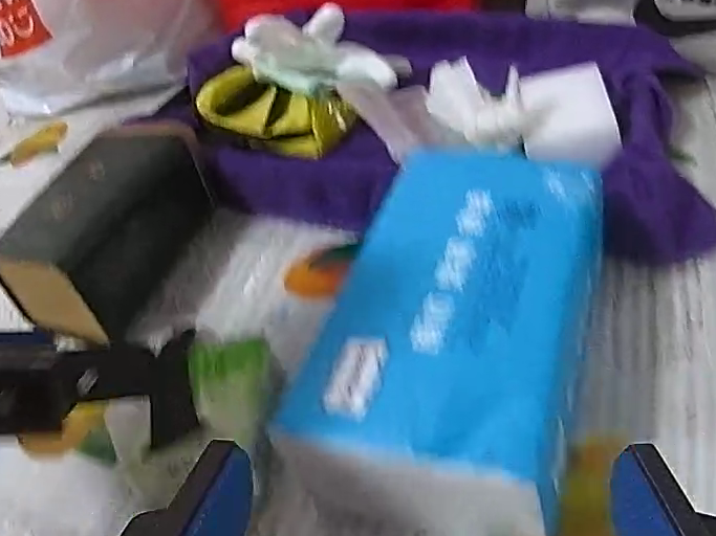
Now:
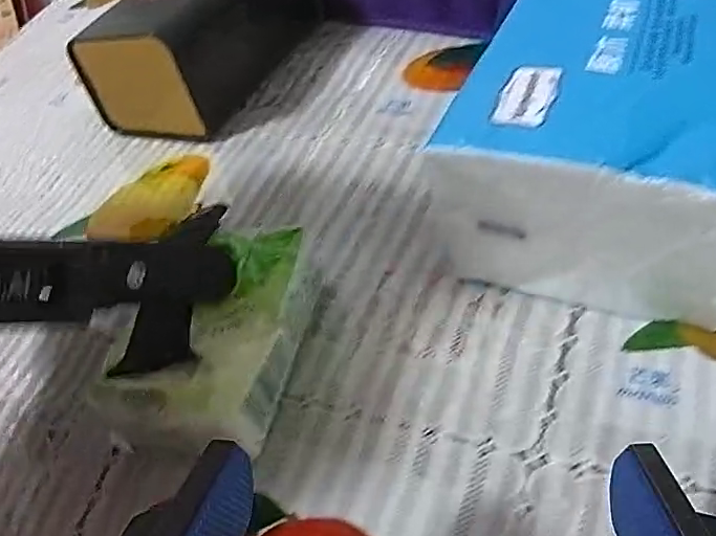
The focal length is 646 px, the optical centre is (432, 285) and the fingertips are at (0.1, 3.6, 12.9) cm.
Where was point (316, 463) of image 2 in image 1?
out of view
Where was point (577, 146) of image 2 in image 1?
[394, 436]
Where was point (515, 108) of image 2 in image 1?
[343, 393]
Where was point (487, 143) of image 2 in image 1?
[320, 428]
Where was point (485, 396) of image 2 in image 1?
out of view
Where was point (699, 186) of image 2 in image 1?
[500, 470]
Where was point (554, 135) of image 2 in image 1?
[374, 428]
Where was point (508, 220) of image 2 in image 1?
[347, 483]
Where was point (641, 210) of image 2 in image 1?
[453, 487]
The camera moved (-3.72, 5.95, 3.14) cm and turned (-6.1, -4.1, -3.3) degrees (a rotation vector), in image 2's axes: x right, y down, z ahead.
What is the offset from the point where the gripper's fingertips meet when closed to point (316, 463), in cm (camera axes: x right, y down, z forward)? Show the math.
In image 1: out of view, so can't triangulate
Depth by eye ≈ 17.3 cm
Right of the camera ≈ -3.2 cm
Down from the camera ≈ 4.9 cm
From the fingertips = (right, down, depth) - fingertips = (-3.2, 4.9, 17.3) - (0.1, 3.6, 12.9) = (-3.3, 1.3, 4.4) cm
Is that point where the fingertips would close? no
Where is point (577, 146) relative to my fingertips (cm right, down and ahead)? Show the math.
In image 1: (394, 436)
Lens distortion: small
With the camera's turn undone = (394, 436) rotated by (6.1, 4.1, 3.3) degrees = (434, 364)
Disparity in y = 364 - 146 = 218 px
Pixels from centre = 364 - 285 = 79 px
Depth = (focal length · move down - pixels from centre · move ahead) / disparity = (646 · 5.95 - 79 · 3.14) / 218 = (3843.7 - 248.06) / 218 = 3595.64 / 218 = 16.5 cm
Right of the camera ≈ 3.8 cm
Down from the camera ≈ -3.7 cm
From the fingertips = (right, down, depth) - fingertips = (3.8, -3.7, 16.5) - (0.1, 3.6, 12.9) = (3.7, -7.3, 3.6) cm
Is that point where the fingertips would close? no
